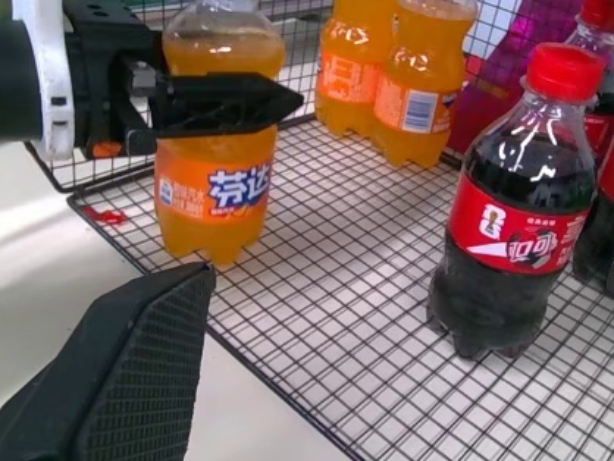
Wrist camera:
### What's the camera's distance to point (115, 379)?
6.6 cm

### What distance is the orange soda bottle seen at (212, 182) from the camera at?
29.8 cm

### How far off is point (573, 179) from whoever took this picture?
23.5 cm

### In this picture, how far from the camera is point (113, 212)?
36.7 cm

